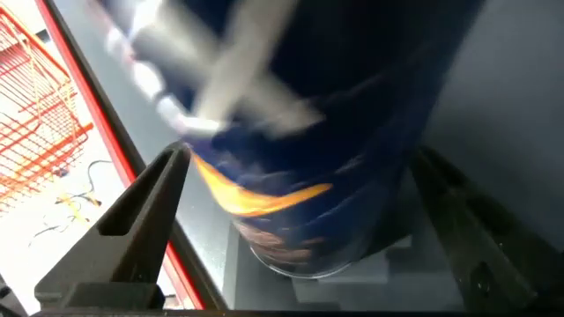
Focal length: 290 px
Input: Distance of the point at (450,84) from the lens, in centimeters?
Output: 18.7 centimeters
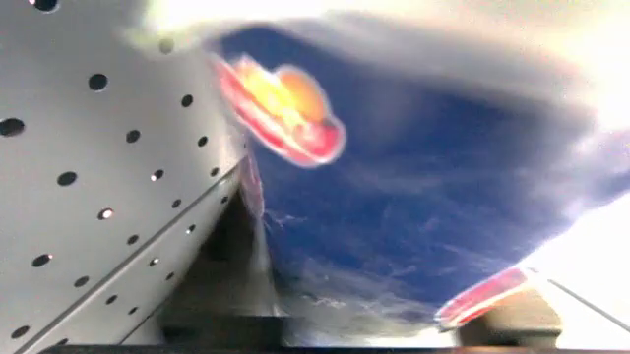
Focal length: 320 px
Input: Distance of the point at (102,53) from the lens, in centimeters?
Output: 8.6 centimeters
